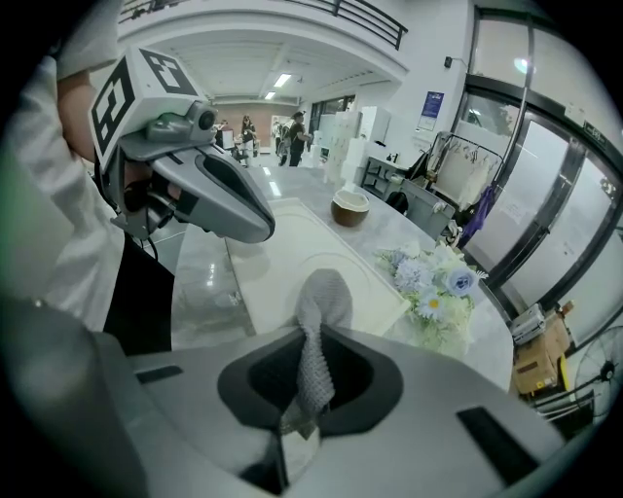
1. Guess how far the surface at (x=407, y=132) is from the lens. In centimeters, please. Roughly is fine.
The surface at (x=407, y=132) sits about 181 centimeters away.
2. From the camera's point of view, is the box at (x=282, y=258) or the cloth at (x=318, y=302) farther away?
The box, by depth.
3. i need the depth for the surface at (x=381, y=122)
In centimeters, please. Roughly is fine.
It's about 200 centimeters away.
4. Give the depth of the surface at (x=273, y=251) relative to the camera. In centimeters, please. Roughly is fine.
17 centimeters from the camera.
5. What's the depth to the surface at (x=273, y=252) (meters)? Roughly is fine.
Its depth is about 0.17 meters.
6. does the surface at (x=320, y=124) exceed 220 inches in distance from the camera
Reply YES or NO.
NO
